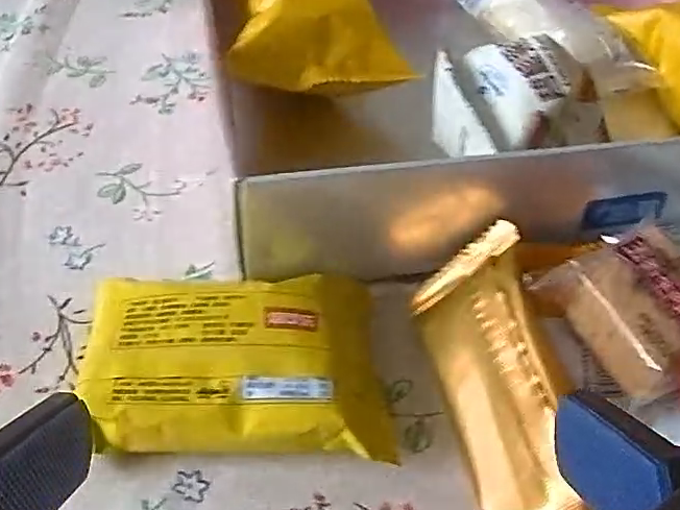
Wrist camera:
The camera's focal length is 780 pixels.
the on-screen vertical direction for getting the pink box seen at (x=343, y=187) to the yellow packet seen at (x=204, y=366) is down
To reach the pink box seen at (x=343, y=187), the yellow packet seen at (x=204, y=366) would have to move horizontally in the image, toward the right.
